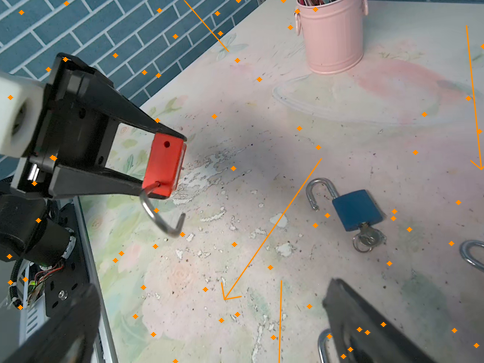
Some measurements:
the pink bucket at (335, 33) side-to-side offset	199 mm right
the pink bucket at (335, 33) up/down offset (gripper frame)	65 mm up
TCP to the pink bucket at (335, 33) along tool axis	358 mm
